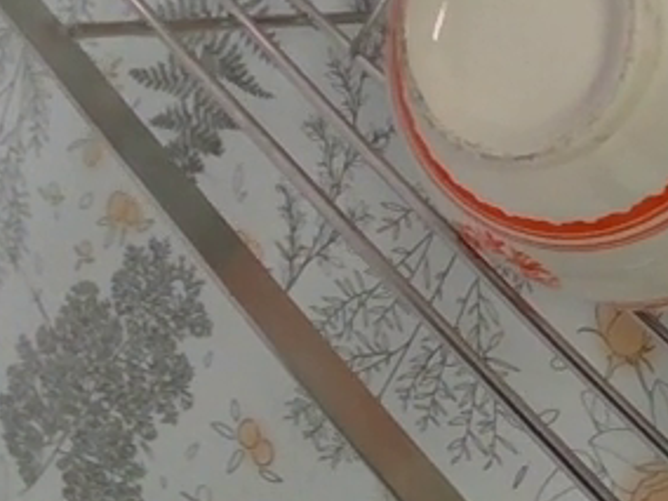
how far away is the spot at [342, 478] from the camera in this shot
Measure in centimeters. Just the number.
32.0

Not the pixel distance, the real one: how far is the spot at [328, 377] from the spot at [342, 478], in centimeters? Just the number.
14.8

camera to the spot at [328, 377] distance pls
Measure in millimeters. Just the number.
180

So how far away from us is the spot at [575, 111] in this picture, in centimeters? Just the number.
17.3

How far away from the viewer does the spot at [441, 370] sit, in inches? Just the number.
11.6

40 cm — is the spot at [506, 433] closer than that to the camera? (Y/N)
Y.

